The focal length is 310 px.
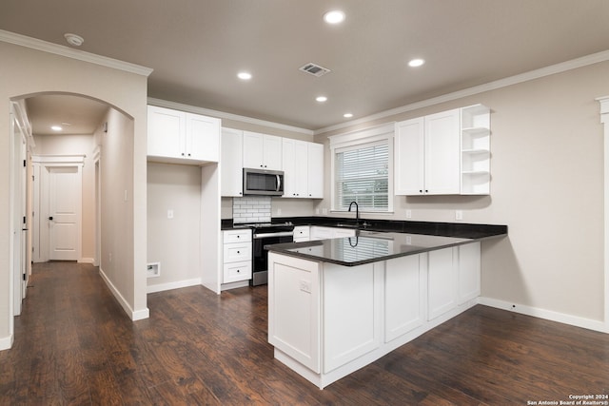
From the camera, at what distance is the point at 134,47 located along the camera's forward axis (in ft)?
9.44

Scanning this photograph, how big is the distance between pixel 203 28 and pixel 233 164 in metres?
2.34

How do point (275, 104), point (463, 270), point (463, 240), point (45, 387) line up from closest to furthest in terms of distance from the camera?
1. point (45, 387)
2. point (463, 240)
3. point (463, 270)
4. point (275, 104)

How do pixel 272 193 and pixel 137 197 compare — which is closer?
pixel 137 197

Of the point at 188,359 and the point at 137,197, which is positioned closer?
the point at 188,359

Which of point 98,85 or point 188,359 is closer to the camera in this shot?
point 188,359

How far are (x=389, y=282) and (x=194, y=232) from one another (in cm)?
323

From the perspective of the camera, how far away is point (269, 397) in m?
1.99

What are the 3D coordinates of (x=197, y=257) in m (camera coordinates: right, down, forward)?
(-1.63, 0.82, 4.75)

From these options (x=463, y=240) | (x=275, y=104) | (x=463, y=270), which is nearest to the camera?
(x=463, y=240)

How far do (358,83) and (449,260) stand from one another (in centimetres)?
228

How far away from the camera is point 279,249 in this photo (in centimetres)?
242

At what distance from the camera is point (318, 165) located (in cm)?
592

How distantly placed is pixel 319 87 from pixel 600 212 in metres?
3.23

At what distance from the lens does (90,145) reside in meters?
6.67

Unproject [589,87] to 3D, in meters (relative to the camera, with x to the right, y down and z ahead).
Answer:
(2.84, -1.16, 3.12)

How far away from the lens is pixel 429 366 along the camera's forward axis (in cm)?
238

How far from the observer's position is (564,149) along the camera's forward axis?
128 inches

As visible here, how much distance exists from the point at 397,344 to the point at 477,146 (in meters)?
2.65

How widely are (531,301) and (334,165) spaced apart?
3562mm

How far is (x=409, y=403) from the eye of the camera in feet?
6.36

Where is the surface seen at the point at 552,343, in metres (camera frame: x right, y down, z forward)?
(2.19, 1.24, 2.76)

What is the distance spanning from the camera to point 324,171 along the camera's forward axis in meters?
6.00
